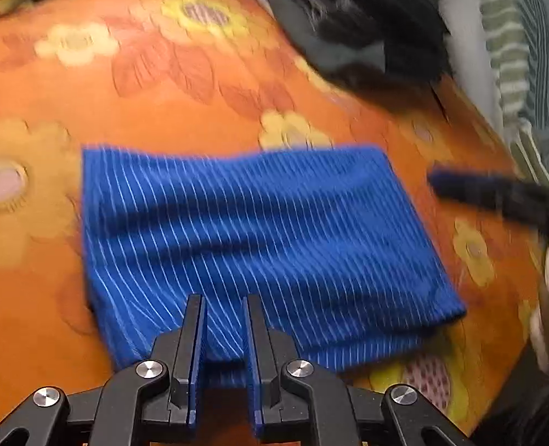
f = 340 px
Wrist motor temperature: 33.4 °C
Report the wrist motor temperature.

33.4 °C

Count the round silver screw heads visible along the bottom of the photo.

Four

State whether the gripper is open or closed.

Open

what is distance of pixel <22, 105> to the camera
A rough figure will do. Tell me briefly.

About 7 inches from the camera.

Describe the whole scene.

A folded blue cloth with thin pale stripes lies on an orange fabric with a floral pattern. Dark fabric is visible at the top, and a green and white striped fabric is at the upper right. The dark fingers of a gripper reach in from the bottom edge, and a blurry dark object is at the right.

